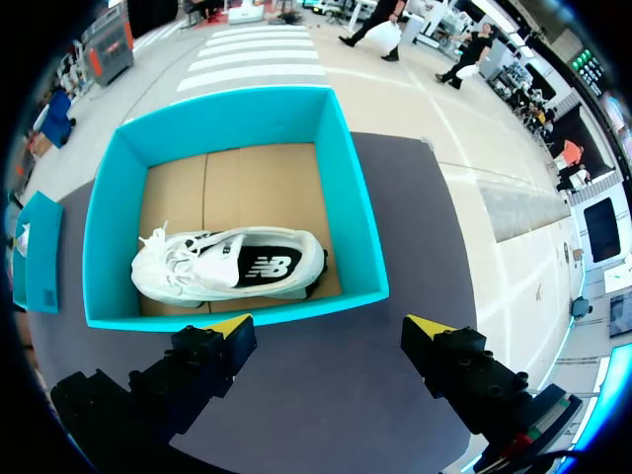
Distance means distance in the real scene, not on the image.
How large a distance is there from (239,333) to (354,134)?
0.442 meters

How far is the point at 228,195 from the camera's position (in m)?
0.315

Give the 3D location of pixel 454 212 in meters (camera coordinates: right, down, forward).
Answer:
(0.299, -0.073, 0.430)

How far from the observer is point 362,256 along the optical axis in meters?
0.230

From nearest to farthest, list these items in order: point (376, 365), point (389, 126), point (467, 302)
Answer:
point (376, 365) < point (467, 302) < point (389, 126)

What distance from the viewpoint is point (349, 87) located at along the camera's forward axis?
5.067 feet

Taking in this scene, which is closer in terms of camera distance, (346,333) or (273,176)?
(346,333)

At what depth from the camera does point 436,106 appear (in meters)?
1.832

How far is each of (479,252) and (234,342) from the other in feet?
6.168

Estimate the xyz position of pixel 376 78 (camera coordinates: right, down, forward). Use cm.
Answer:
(51.2, -179.1, 170.0)

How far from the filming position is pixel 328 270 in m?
0.327

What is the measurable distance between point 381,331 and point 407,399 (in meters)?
0.168

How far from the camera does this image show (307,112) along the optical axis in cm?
28.6

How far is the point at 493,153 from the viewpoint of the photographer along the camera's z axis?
194.0cm

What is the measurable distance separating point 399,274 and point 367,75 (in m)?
2.311

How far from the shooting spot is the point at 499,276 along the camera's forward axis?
1447mm

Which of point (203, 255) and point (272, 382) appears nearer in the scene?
point (203, 255)

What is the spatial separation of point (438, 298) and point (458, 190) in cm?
158.7

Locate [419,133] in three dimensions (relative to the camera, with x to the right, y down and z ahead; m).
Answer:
(0.813, -0.993, 1.579)

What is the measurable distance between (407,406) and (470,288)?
0.960ft

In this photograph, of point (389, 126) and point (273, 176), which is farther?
point (389, 126)

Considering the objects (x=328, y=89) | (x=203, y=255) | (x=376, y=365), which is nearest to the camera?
(x=203, y=255)

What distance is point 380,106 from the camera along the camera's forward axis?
5.109 feet
